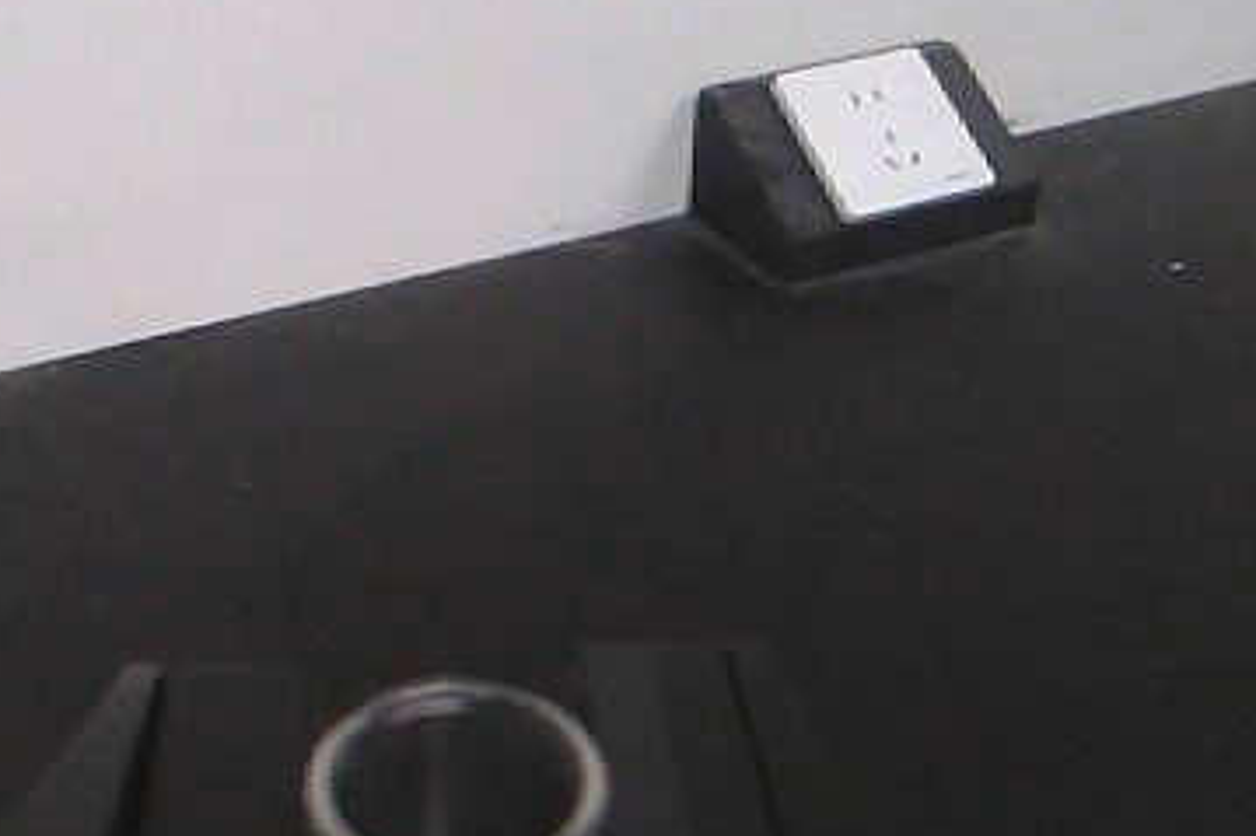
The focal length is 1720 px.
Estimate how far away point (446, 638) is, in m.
0.597
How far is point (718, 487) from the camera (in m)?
0.672
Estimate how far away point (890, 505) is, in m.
0.660
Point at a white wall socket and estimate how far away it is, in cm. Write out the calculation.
Pixel: (883, 138)
Opposite edges: (840, 59), (922, 202)
Span in the image = √((922 − 840)² + (202 − 59)²) = 165 px
True span ≈ 8.4 cm
Distance = focal length × true span / span in the image = 1720 × 8.4 / 165 = 87.6 cm
